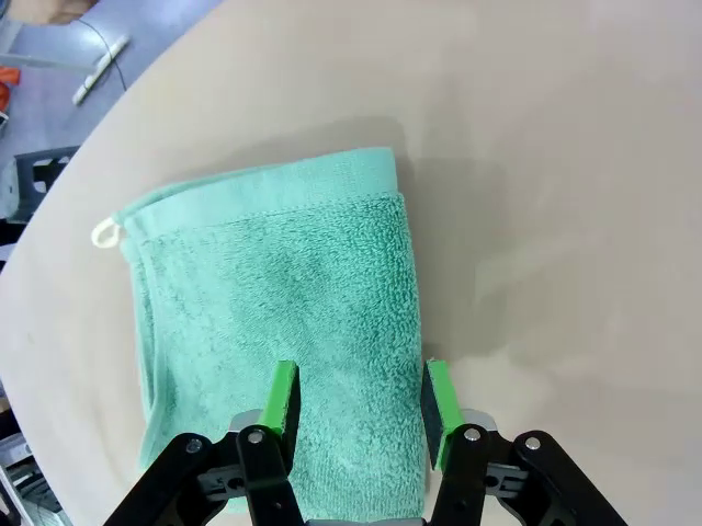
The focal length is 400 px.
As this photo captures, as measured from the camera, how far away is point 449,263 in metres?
0.16

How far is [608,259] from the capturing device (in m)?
0.14

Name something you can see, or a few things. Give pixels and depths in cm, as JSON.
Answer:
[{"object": "folded green terry towel", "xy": [280, 330], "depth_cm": 16.5}]

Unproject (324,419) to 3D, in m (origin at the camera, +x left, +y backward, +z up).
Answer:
(0.012, -0.163, -0.063)

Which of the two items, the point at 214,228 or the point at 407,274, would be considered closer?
the point at 407,274

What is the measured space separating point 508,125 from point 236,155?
0.431ft

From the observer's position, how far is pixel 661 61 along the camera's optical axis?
10.9 centimetres

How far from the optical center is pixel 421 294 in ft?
0.55

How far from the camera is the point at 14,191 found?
119.2 cm

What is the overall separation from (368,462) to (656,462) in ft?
0.46

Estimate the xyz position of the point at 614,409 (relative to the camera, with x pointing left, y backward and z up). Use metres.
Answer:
(-0.115, -0.141, -0.060)

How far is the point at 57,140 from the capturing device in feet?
5.75

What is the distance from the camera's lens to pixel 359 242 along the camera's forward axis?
14.4 centimetres

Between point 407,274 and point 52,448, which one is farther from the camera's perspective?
point 52,448

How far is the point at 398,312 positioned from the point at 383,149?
2.37 inches

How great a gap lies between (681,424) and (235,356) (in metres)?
0.21

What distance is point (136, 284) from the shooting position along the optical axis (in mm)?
201

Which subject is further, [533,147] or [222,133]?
[222,133]
